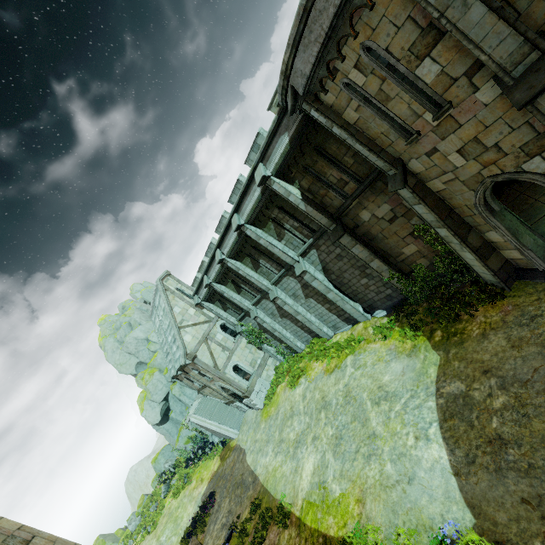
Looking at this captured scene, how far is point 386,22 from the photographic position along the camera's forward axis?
602 centimetres

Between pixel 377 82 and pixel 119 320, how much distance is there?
133 ft

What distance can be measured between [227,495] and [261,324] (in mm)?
11872

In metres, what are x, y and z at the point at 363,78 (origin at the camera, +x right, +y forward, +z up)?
(2.36, 7.11, 5.05)

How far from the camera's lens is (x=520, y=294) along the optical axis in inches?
359

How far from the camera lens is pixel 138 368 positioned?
36469 mm

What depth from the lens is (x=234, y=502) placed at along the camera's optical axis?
1759cm

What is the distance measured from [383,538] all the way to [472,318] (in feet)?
25.1

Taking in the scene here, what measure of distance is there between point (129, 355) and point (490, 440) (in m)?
39.0

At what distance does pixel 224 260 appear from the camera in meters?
18.4

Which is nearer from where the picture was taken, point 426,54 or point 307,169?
point 426,54

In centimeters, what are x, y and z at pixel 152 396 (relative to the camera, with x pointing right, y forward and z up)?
(-1456, 3294, -1498)

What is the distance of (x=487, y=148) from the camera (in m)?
6.86

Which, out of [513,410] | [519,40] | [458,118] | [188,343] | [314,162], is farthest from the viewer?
[188,343]

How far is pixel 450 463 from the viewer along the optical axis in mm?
7633

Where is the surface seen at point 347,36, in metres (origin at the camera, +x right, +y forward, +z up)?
(1.77, 6.47, 5.61)

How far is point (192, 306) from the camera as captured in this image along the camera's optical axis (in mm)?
24141

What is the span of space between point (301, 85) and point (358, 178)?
4698mm

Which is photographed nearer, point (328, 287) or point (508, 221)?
point (508, 221)

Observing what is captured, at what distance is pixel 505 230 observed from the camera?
830cm

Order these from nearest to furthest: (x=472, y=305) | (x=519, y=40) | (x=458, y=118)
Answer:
(x=519, y=40)
(x=458, y=118)
(x=472, y=305)

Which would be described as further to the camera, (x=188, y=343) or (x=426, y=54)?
(x=188, y=343)

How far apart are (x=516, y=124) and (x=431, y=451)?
902 cm
